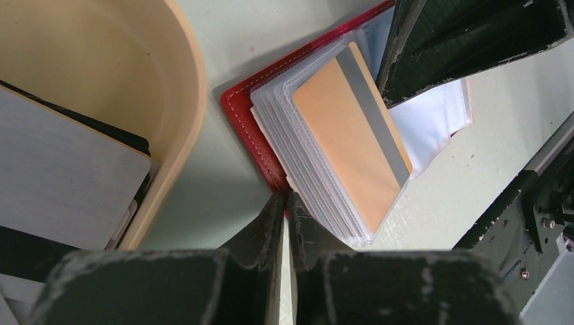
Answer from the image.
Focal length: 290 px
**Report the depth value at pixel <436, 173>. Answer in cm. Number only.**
21.3

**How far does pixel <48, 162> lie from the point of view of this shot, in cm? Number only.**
8.6

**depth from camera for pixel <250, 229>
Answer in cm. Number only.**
9.5

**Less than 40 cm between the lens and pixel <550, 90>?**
yes

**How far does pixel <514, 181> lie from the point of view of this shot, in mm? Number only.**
272

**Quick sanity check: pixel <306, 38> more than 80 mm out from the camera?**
yes

